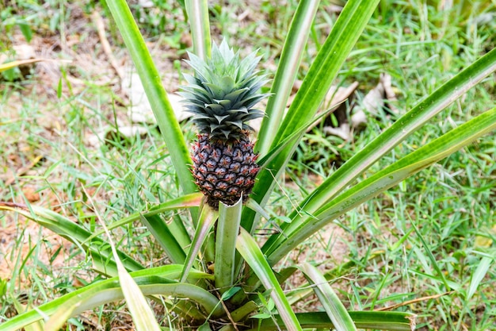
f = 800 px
Q1. In three-dimensional space, how far apart are the long green leaf at (155, 211) and the pineapple at (224, 123)?
A1. ~169 millimetres

Q2. Find the distance between the pineapple crown and the camera.
A2. ~1148 millimetres

Q3. Tell me how far into the scene the long green leaf at (155, 211) sits, measured from the camera.
A3. ~1188 millimetres

Q4. Need depth of the surface at (158, 228) from the camera.
A4. ~1256 millimetres

Q5. So how far away from us is the pineapple at (224, 123) in this picture?
A5. ~1154 millimetres

Q6. How far away does the surface at (394, 132) sit from the point where this was shot?
A6. ~1190 millimetres

